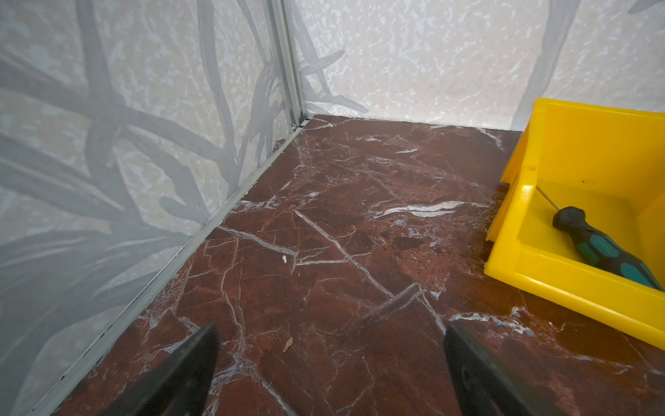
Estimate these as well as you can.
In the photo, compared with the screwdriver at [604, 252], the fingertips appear lower.
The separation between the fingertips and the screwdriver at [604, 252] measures 0.224 meters.
